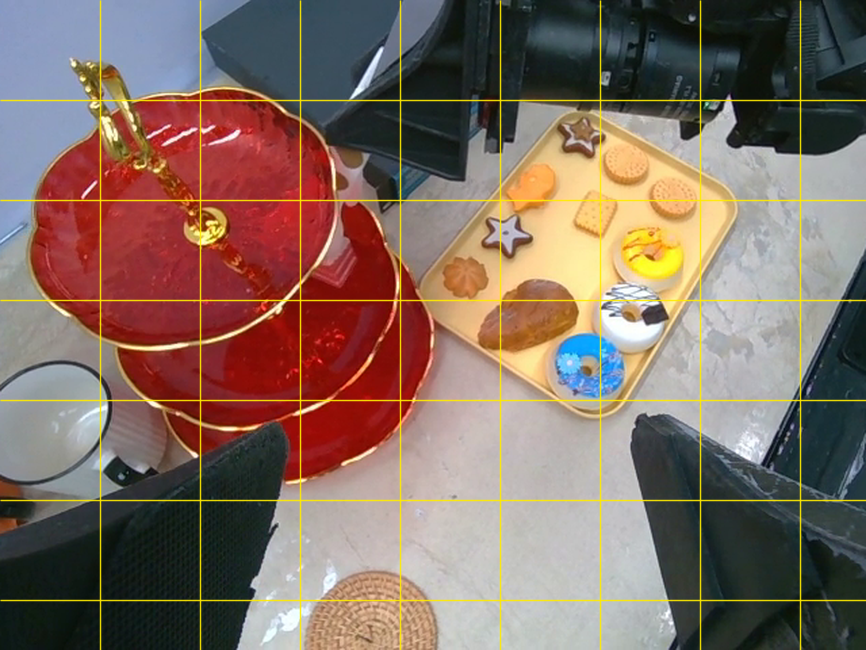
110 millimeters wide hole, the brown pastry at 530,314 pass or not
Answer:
Yes
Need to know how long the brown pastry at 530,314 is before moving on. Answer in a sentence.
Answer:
Measured along its longest side, the brown pastry at 530,314 is about 97 millimeters.
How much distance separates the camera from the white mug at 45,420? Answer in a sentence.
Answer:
In this image, the depth of the white mug at 45,420 is roughly 453 millimeters.
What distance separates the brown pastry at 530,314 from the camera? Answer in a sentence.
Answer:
Relative to the camera, the brown pastry at 530,314 sits at a depth of 535 millimeters.
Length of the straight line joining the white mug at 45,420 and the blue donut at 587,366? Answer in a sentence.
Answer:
Taking depth into account, the white mug at 45,420 and the blue donut at 587,366 are 443 millimeters apart.
